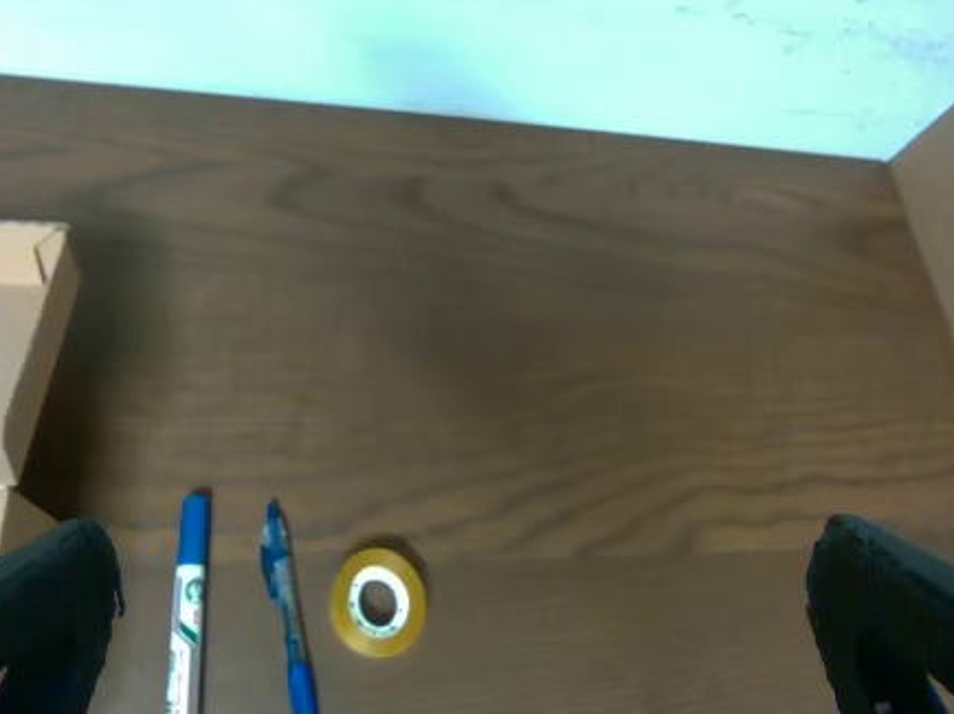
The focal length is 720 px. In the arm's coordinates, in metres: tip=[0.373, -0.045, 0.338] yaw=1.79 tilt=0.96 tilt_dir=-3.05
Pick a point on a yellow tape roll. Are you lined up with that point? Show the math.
Yellow tape roll: pixel (379, 636)
Where the gripper would land, going straight down: (343, 682)
Gap right in the picture ≈ 0.017 m
Gap up in the picture ≈ 0.023 m
Picture right, in the arm's axes = (cos(yaw), sin(yaw)) = (cos(1.79), sin(1.79)) = (-0.217, 0.976)
Picture up, in the arm's axes = (-sin(yaw), cos(yaw)) = (-0.976, -0.217)
Move = gap right × picture right + gap up × picture up = 0.017 × (-0.217, 0.976) + 0.023 × (-0.976, -0.217) = (-0.026, 0.012) m
Goal = tip + move = (0.373, -0.045) + (-0.026, 0.012) = (0.347, -0.033) m
Length of the move = √((-0.026)² + 0.012²) = 0.029 m
Lined up (within 0.02 m)? 0.029 ≥ 0.02, so no
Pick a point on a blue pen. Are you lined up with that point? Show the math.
Blue pen: pixel (275, 548)
Where the gripper would land, going straight down: (343, 682)
Gap right in the picture ≈ -0.044 m
Gap up in the picture ≈ 0.069 m
Picture right, in the arm's axes = (cos(yaw), sin(yaw)) = (cos(1.79), sin(1.79)) = (-0.217, 0.976)
Picture up, in the arm's axes = (-sin(yaw), cos(yaw)) = (-0.976, -0.217)
Move = gap right × picture right + gap up × picture up = -0.044 × (-0.217, 0.976) + 0.069 × (-0.976, -0.217) = (-0.058, -0.058) m
Goal = tip + move = (0.373, -0.045) + (-0.058, -0.058) = (0.315, -0.103) m
Length of the move = √((-0.058)² + (-0.058)²) = 0.082 m
Lined up (within 0.02 m)? 0.082 ≥ 0.02, so no
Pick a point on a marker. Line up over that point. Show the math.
Marker: pixel (192, 559)
Where the gripper would land, going straight down: (343, 682)
Gap right in the picture ≈ -0.088 m
Gap up in the picture ≈ 0.060 m
Picture right, in the arm's axes = (cos(yaw), sin(yaw)) = (cos(1.79), sin(1.79)) = (-0.217, 0.976)
Picture up, in the arm's axes = (-sin(yaw), cos(yaw)) = (-0.976, -0.217)
Move = gap right × picture right + gap up × picture up = -0.088 × (-0.217, 0.976) + 0.060 × (-0.976, -0.217) = (-0.039, -0.099) m
Goal = tip + move = (0.373, -0.045) + (-0.039, -0.099) = (0.334, -0.144) m
Length of the move = √((-0.039)² + (-0.099)²) = 0.106 m
Lined up to begin with (within 0.02 m)? 0.106 ≥ 0.02, so no
